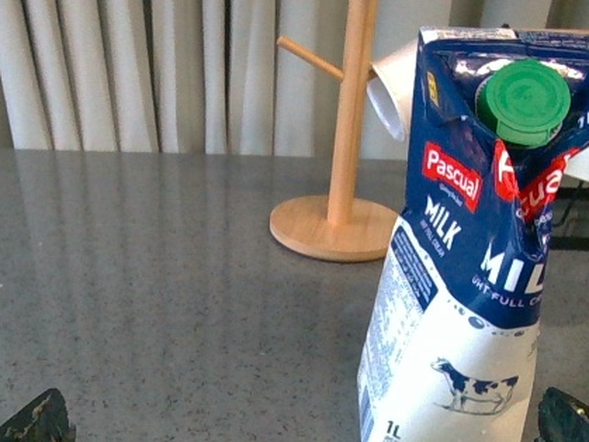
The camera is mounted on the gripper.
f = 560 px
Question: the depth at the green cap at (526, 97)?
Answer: 20.0 centimeters

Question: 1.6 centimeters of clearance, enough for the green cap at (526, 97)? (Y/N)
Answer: N

